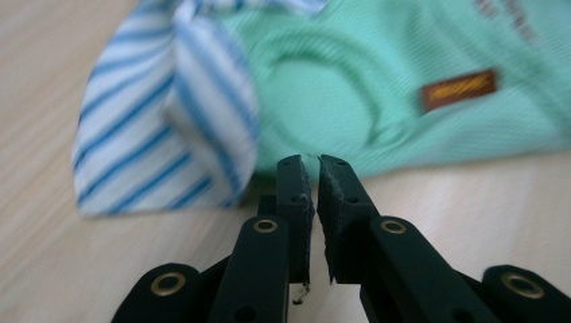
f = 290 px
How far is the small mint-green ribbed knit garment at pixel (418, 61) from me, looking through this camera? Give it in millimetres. Depth: 148 millimetres.
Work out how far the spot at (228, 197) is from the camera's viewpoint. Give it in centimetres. 10.9 centimetres.
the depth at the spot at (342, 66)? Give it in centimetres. That's 14.1 centimetres.
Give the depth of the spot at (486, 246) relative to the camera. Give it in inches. Roughly 4.7 inches.
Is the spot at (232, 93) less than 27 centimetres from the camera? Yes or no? Yes.
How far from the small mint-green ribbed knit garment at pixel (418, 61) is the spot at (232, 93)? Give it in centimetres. Roughly 9.7 centimetres in a straight line.
